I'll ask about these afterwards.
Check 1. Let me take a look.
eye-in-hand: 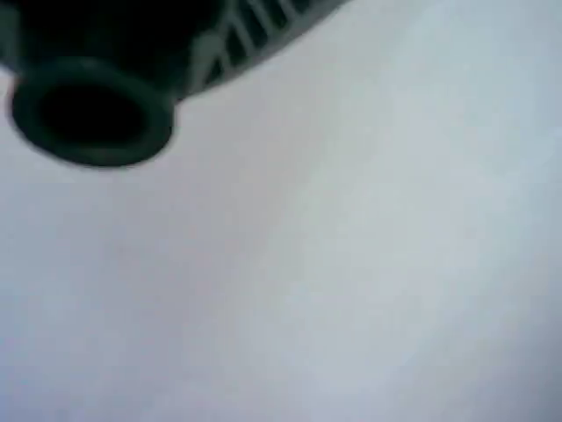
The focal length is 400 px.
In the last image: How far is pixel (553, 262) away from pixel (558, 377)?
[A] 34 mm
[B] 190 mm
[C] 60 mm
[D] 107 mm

[C] 60 mm

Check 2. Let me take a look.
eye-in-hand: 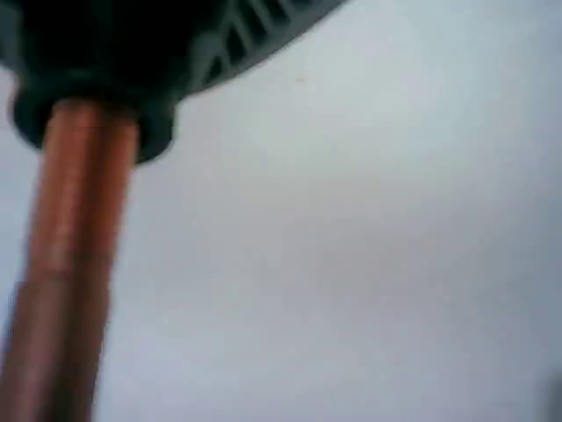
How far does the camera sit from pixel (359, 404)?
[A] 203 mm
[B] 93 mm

[A] 203 mm

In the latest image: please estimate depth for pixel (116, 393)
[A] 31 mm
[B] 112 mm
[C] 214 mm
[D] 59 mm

[C] 214 mm

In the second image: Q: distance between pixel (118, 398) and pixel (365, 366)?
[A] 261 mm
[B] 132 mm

[B] 132 mm

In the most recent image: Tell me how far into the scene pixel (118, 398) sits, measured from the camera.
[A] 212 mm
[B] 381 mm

[A] 212 mm

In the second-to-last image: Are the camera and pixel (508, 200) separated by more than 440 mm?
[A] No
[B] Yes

[A] No

